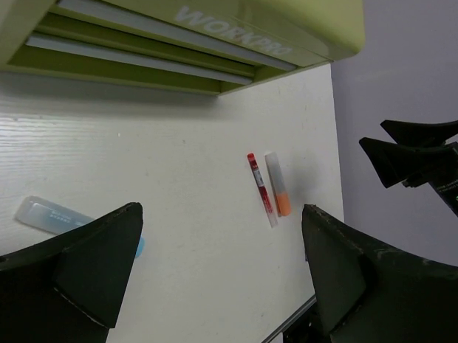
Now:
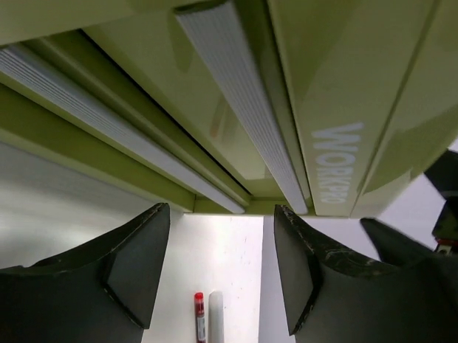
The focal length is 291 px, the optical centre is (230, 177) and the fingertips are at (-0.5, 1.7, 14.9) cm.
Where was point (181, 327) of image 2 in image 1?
[240, 176]
